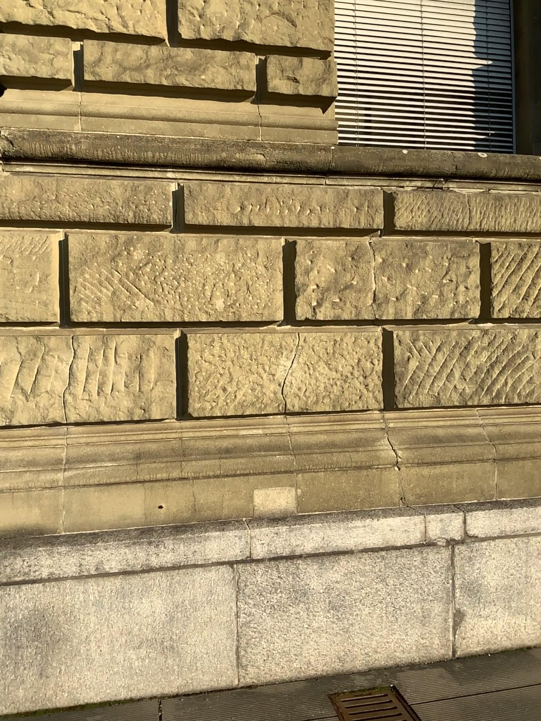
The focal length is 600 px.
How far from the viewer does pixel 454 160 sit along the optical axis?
11.2ft

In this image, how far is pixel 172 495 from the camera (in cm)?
304

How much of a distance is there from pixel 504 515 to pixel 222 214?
88.1 inches

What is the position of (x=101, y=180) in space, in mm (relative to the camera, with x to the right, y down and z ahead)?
(-859, -882, 3061)

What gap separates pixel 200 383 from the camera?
10.4 ft

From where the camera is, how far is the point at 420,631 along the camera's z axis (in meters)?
3.18

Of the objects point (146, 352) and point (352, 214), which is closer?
point (146, 352)

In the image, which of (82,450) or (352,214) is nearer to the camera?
(82,450)

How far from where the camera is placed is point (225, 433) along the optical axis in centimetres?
322

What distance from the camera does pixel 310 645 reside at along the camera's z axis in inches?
120

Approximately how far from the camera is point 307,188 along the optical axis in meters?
3.26

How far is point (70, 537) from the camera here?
9.31 feet

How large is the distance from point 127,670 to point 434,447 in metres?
1.96

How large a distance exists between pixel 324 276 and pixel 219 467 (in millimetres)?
1176

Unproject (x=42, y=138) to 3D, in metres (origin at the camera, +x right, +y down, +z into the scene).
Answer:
(-1.18, -1.11, 3.10)

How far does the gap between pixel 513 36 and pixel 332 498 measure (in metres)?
3.57

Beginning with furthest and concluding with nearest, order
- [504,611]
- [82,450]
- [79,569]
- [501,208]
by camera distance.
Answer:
[501,208], [504,611], [82,450], [79,569]

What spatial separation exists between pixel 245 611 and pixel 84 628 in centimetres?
77

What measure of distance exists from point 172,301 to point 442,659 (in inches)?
93.2

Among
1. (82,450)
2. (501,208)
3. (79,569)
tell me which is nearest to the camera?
(79,569)

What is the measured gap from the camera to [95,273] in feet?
9.97

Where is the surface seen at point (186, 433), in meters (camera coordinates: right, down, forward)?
(-0.44, 0.43, 3.18)
